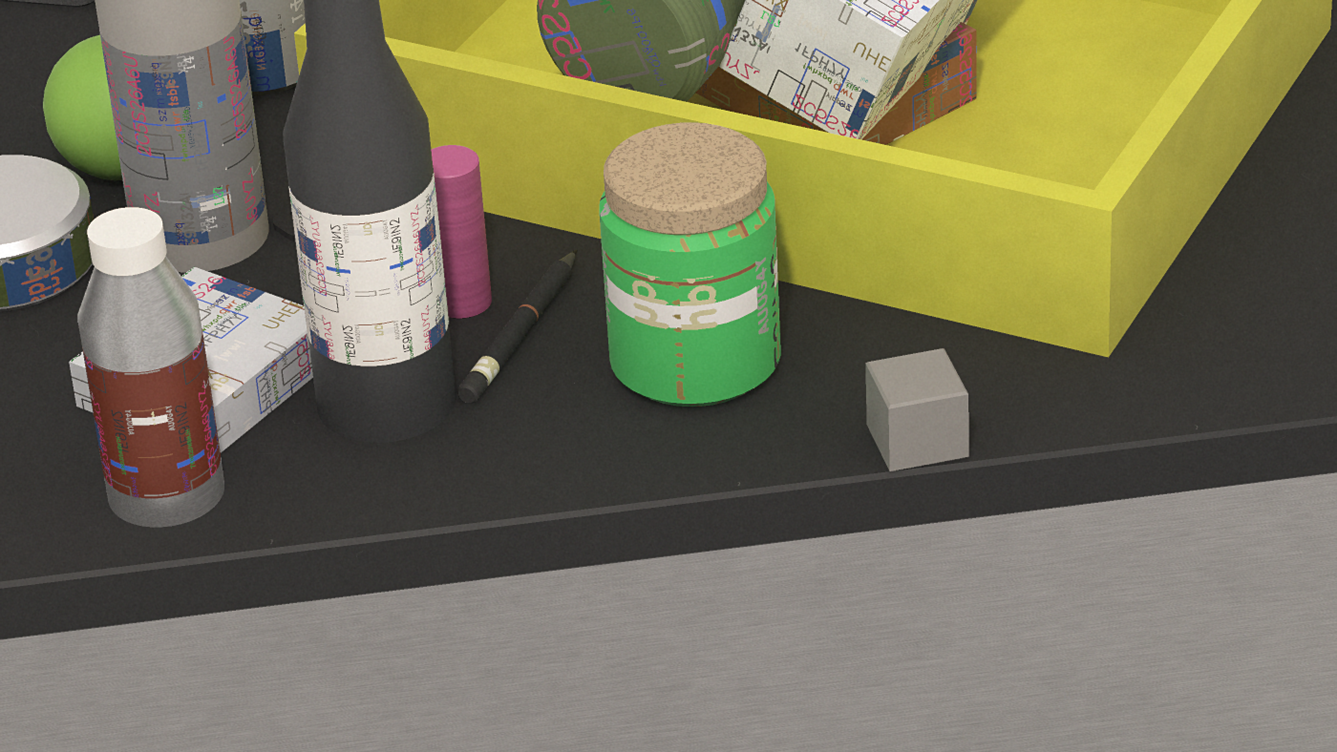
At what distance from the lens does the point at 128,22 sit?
5.461 feet

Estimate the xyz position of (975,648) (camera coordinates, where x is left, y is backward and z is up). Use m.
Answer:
(-0.209, -2.603, -0.186)

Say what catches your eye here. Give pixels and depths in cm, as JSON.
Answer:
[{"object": "cylinder", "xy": [461, 230], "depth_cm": 166.9}, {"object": "block", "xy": [917, 409], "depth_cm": 157.3}]

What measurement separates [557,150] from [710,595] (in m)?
0.976

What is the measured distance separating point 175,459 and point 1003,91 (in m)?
0.477

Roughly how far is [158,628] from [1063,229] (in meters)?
1.191

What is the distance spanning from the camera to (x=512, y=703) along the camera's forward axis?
258.0 centimetres

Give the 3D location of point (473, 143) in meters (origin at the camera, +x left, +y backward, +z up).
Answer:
(0.089, -1.747, 0.106)

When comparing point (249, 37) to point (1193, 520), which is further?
point (1193, 520)

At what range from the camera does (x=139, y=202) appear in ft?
5.659

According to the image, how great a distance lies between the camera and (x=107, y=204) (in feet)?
5.864

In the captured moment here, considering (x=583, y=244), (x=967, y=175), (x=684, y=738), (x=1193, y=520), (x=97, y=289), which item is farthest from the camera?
(x=1193, y=520)

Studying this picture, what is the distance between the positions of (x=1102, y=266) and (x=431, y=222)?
0.937 ft

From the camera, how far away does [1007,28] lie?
187.3cm

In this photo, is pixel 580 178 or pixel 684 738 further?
pixel 684 738

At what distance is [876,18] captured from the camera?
169.0 cm

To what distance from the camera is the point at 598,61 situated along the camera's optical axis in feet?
5.676

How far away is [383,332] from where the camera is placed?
5.219 feet
